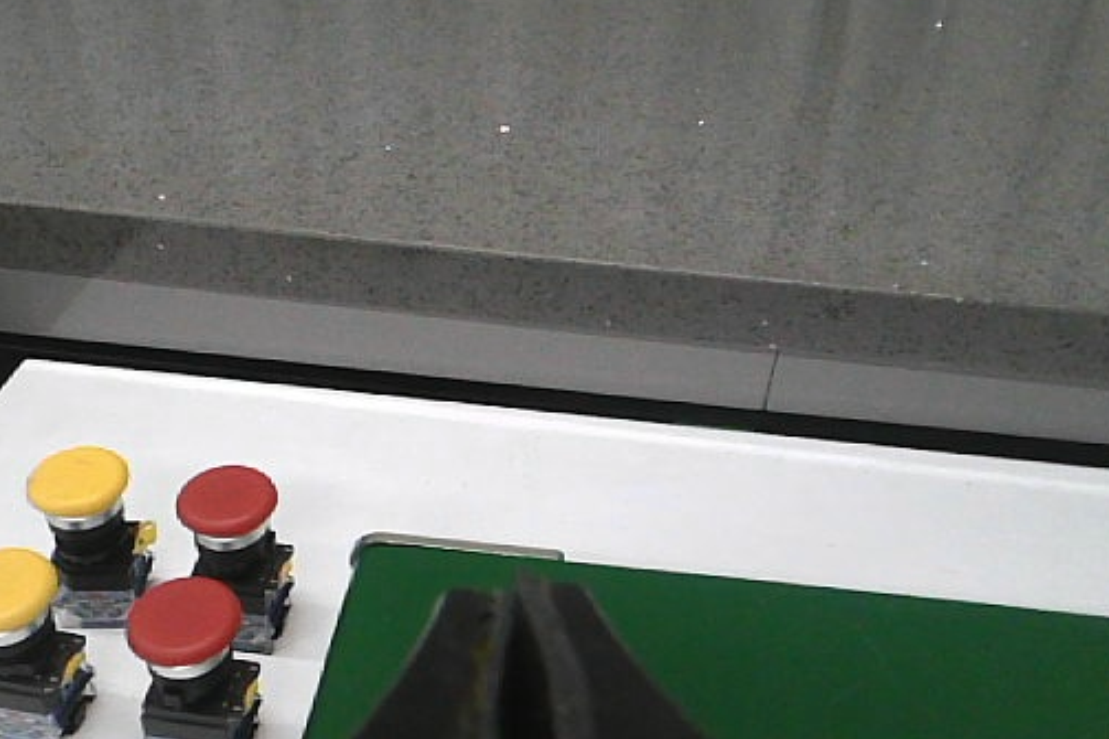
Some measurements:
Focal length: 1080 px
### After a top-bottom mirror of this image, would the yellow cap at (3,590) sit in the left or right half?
left

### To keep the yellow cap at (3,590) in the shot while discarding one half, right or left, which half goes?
right

